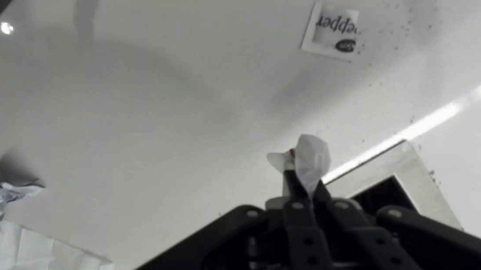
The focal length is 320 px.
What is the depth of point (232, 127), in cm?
20.5
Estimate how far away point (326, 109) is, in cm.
19.5
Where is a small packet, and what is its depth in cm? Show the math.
Position in the image: (329, 38)
Edge pixels: (308, 25), (355, 36)
Size in pixels = √((355 - 308)² + (36 - 25)²) = 48 px
True size ≈ 2.7 cm
Depth = focal length × true size / size in pixels = 320 × 2.7 / 48 = 18.0 cm
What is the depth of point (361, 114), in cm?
19.4
